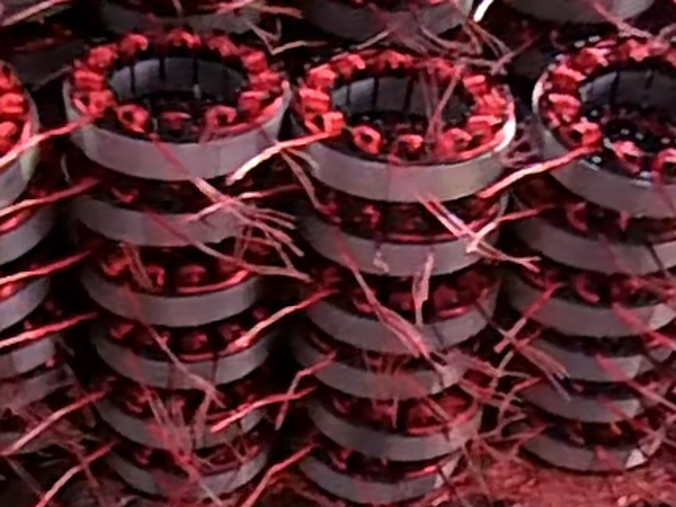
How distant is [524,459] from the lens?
492mm

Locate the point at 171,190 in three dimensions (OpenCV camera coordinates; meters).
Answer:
(-0.064, -0.024, 0.369)

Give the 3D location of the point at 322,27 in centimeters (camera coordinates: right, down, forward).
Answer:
(-0.8, -10.8, 47.1)

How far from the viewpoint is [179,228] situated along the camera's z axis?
14.62 inches

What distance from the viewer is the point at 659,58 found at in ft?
1.39

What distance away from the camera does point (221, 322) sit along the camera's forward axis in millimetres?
416

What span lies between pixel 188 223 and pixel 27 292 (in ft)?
0.28

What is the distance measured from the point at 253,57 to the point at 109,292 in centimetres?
11.4

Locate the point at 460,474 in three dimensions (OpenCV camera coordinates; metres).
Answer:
(0.059, 0.109, 0.476)

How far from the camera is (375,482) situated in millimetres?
444

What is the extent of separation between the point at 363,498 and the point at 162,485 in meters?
0.10

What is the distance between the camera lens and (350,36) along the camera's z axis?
18.48 inches

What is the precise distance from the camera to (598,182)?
386 mm

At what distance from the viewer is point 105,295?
1.309 ft

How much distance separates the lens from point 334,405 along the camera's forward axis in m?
0.43
